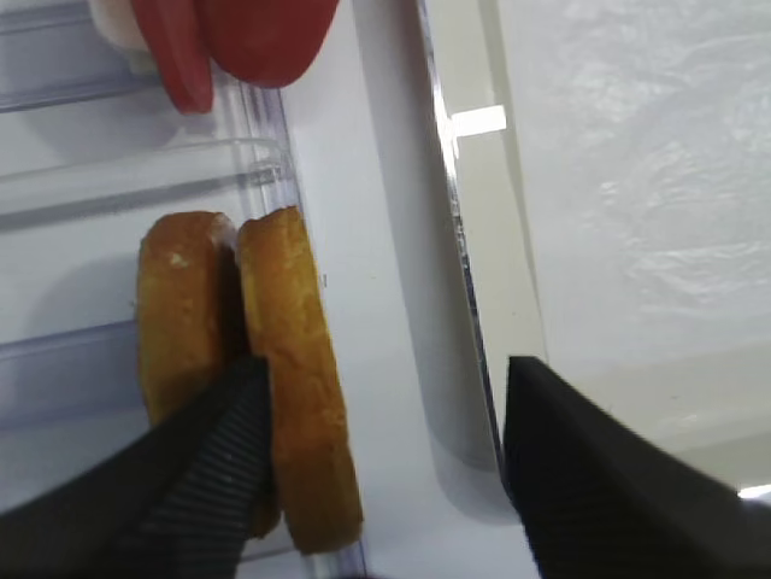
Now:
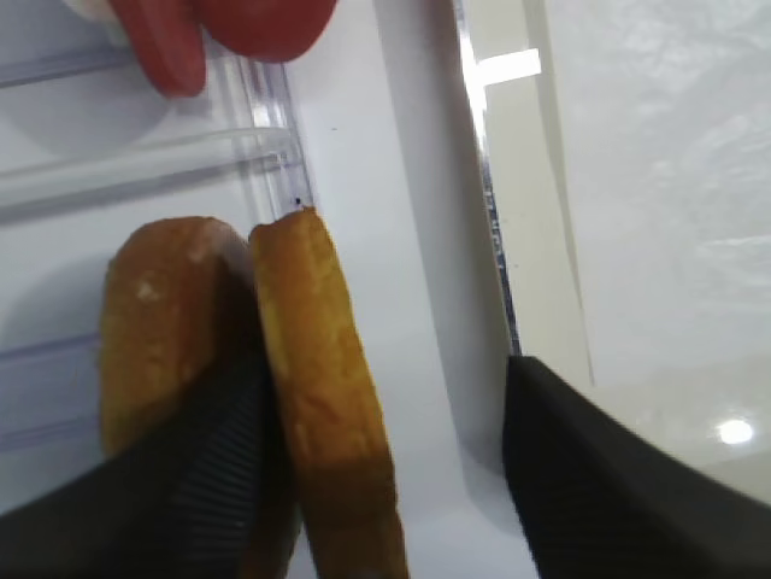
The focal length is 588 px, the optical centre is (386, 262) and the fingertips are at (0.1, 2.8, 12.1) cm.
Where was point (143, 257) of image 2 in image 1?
[171, 235]
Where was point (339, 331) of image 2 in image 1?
[304, 297]
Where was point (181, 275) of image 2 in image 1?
[204, 248]
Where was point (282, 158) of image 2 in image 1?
[276, 172]
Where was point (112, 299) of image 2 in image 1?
[148, 266]
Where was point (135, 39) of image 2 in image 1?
[158, 56]
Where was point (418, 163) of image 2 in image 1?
[394, 179]
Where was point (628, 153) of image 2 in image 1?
[579, 175]
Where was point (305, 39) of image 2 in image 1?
[299, 66]
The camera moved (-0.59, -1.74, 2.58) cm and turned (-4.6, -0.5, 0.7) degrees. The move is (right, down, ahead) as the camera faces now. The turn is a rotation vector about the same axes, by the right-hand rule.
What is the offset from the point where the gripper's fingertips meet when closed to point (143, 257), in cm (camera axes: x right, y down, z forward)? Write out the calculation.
Match in image 1: (171, 235)
Lens distortion: small
With the camera's turn undone = (171, 235) rotated by (4.6, 0.5, -0.7) degrees = (175, 190)
Shift in y = 190 − 257 = -67 px
Pixels from centre = 190 − 262 = -72 px
Depth = (focal length × move down − pixels from centre × move ahead) ÷ shift = (588 × (-1.74) − (-72) × 2.58) ÷ (-67) = (-1023.12 − (-185.76)) ÷ (-67) = -837.36 ÷ (-67) = 12.5 cm
Right of the camera = (x − centre x) × depth ÷ focal length = (143 − 386) × 12.5 ÷ 588 = -5.2 cm
Down from the camera = (y − centre y) × depth ÷ focal length = (257 − 262) × 12.5 ÷ 588 = -0.1 cm
Offset = (right, down, depth) − fingertips = (-5.2, -0.1, 12.5) − (0.1, 2.8, 12.1) = (-5.3, -2.9, 0.4) cm
Between the fingers? no
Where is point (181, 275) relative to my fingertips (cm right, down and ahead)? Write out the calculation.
Match in image 1: (204, 248)
Lens distortion: small
With the camera's turn undone = (204, 248) rotated by (4.6, 0.5, -0.7) degrees = (208, 203)
Shift in y = 203 − 275 = -72 px
Pixels from centre = 203 − 262 = -59 px
Depth = (focal length × move down − pixels from centre × move ahead) ÷ shift = (588 × (-1.74) − (-59) × 2.58) ÷ (-72) = (-1023.12 − (-152.22)) ÷ (-72) = -870.9 ÷ (-72) = 12.1 cm
Right of the camera = (x − centre x) × depth ÷ focal length = (181 − 386) × 12.1 ÷ 588 = -4.2 cm
Down from the camera = (y − centre y) × depth ÷ focal length = (275 − 262) × 12.1 ÷ 588 = 0.3 cm
Offset = (right, down, depth) − fingertips = (-4.2, 0.3, 12.1) − (0.1, 2.8, 12.1) = (-4.3, -2.5, 0.0) cm
Between the fingers? no
